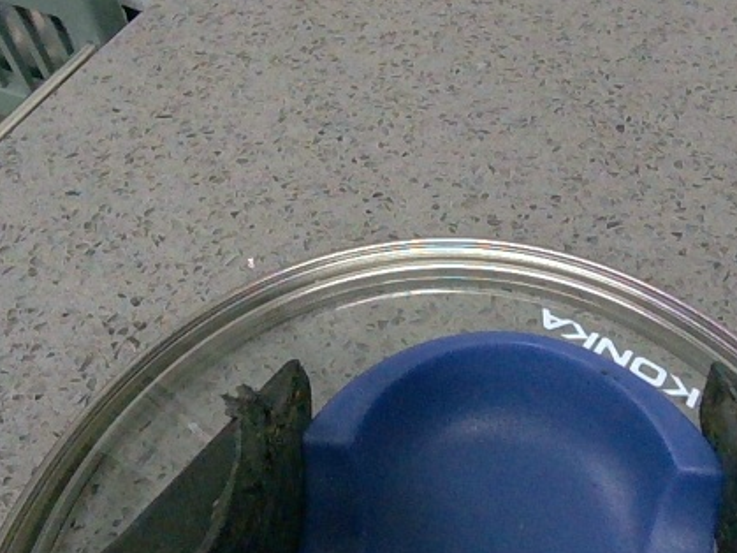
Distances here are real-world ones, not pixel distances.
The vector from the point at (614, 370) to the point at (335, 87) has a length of 15.2 cm.
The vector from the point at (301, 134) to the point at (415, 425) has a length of 13.0 cm.
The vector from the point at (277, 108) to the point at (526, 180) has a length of 7.8 cm.
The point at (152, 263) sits 17.8 cm from the camera.
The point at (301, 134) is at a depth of 20.5 cm.
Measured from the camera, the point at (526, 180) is 19.0 cm away.
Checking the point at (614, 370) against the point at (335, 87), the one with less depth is the point at (614, 370).
